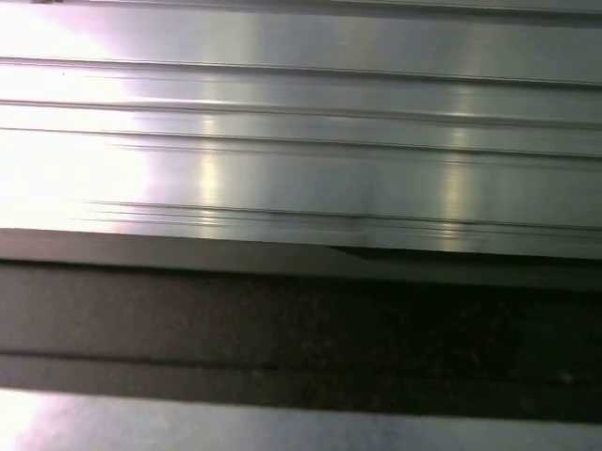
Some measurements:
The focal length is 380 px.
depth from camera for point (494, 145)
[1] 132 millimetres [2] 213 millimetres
2
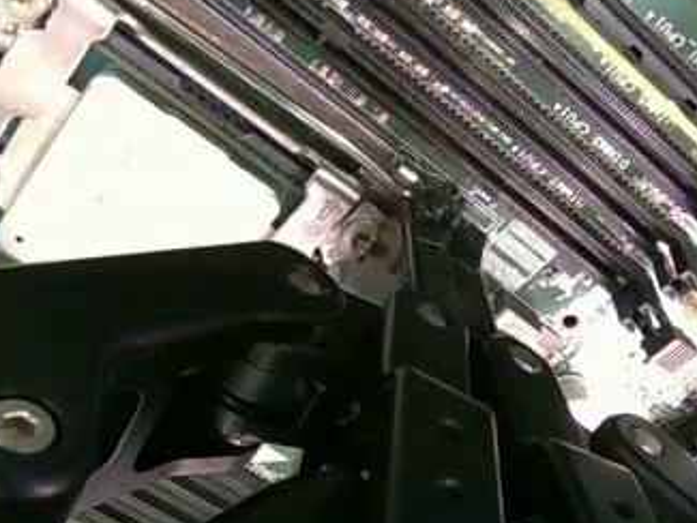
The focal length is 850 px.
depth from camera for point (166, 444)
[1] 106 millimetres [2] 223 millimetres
1
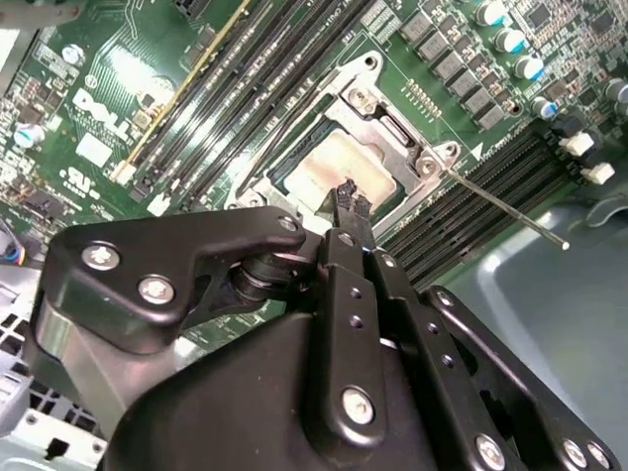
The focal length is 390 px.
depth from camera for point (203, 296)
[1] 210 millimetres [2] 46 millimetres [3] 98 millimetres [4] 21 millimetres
3
